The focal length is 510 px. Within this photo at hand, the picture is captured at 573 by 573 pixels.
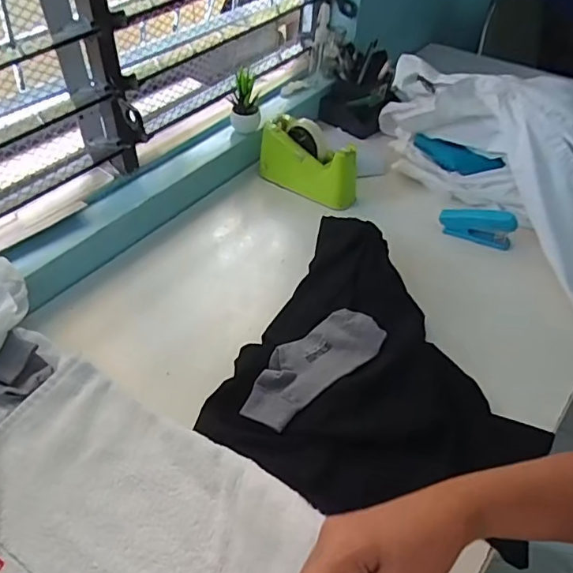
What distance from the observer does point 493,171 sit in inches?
37.95

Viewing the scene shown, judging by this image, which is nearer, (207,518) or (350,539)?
(350,539)

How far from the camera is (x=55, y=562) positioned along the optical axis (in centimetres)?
49.2

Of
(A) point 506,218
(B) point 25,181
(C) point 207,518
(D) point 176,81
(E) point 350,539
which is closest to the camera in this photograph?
(E) point 350,539

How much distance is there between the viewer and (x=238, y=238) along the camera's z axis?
92.7 centimetres

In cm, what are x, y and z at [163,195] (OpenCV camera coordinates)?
(-21.9, -15.9, 91.3)

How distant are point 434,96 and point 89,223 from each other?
0.67m

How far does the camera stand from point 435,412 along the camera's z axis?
662 mm

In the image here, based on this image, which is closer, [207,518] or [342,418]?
[207,518]

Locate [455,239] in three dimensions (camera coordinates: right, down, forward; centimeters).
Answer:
(29.1, -7.8, 93.7)

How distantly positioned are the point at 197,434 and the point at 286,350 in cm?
17.0

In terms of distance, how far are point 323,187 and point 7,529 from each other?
743mm

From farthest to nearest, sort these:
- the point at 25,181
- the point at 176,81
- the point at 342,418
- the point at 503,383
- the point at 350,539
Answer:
the point at 176,81 → the point at 25,181 → the point at 503,383 → the point at 342,418 → the point at 350,539

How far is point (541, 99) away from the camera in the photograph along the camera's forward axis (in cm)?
91.1

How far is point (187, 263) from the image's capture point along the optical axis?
35.23 inches

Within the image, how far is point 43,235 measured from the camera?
783 mm

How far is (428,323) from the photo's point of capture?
767 mm

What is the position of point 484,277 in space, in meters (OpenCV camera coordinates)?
(0.319, -0.011, 0.869)

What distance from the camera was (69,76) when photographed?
2.599 feet

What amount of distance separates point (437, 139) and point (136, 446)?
2.437 ft

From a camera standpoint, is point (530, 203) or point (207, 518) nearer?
point (207, 518)

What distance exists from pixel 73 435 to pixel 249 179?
60.1cm
